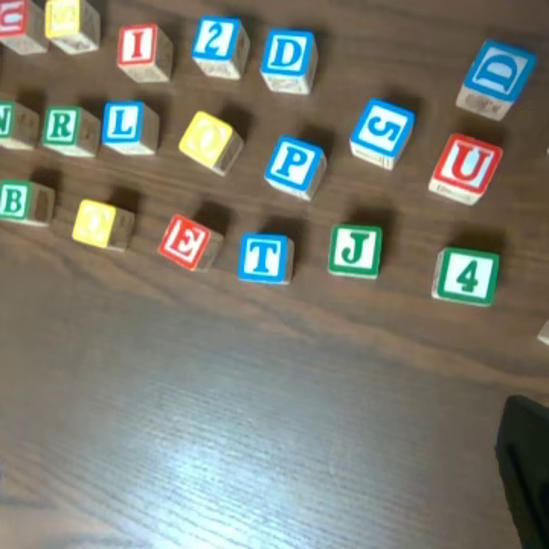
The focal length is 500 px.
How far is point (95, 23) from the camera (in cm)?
38.7
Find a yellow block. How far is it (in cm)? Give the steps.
Position in the image: (206, 138)
Endpoints: (194, 160), (216, 120)
Size in pixels = sqrt((216 - 194)**2 + (160 - 120)**2) = 46 px
Actual size ~ 3.1 cm
Distance = focal length * actual size / size in pixels = 500 * 3.1 / 46 = 33.7 cm
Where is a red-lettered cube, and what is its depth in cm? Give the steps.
Position in the image: (470, 159)
Endpoints: (441, 158), (490, 180)
Size in pixels = sqrt((490 - 441)**2 + (180 - 158)**2) = 54 px
Actual size ~ 3.0 cm
Distance = focal length * actual size / size in pixels = 500 * 3.0 / 54 = 27.8 cm
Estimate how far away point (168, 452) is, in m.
0.362
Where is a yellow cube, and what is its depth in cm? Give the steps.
Position in the image: (104, 221)
Endpoints: (77, 218), (130, 234)
Size in pixels = sqrt((130 - 77)**2 + (234 - 218)**2) = 55 px
Actual size ~ 3.9 cm
Distance = focal length * actual size / size in pixels = 500 * 3.9 / 55 = 35.5 cm
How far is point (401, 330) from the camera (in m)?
0.320
